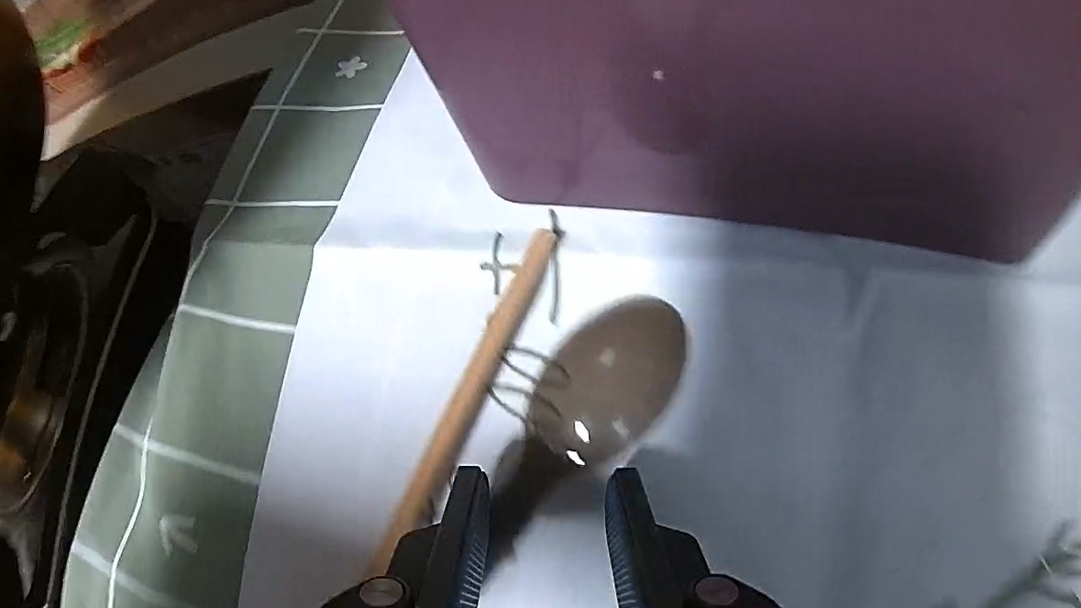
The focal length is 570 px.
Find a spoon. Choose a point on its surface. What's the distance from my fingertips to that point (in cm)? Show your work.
Where the fingertips would meet: pixel (550, 493), depth ≈ 12.9 cm
Spoon: pixel (612, 375), depth ≈ 14.0 cm
Forward = object depth - fingertip depth = 14.0 - 12.9 = 1.1 cm
Right of the fingertips ≈ 1.5 cm
Down from the fingertips ≈ -2.7 cm
Distance = √(forward² + right² + down²) = √(1.1² + 1.5² + (-2.7)²) = 3.3 cm
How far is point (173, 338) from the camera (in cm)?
16.4
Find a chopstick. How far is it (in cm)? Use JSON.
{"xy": [458, 413], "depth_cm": 14.3}
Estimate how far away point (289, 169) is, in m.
0.192
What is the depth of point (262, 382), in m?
0.160
